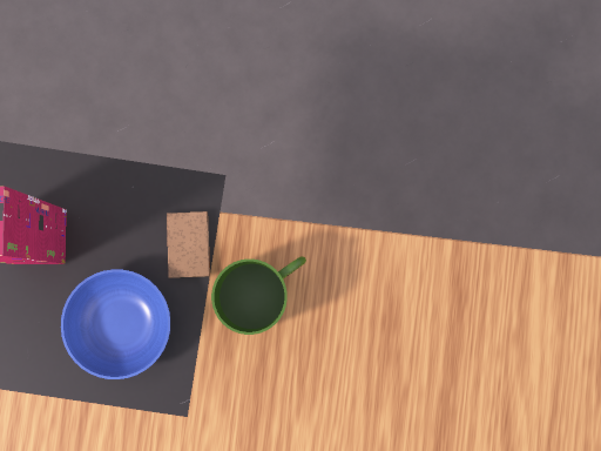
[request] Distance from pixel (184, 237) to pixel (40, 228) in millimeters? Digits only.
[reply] 178
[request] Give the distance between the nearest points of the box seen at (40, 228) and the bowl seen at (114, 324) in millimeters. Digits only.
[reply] 38
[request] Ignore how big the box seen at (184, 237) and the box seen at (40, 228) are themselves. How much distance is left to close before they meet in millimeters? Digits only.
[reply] 128
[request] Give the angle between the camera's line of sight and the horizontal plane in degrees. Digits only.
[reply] 85
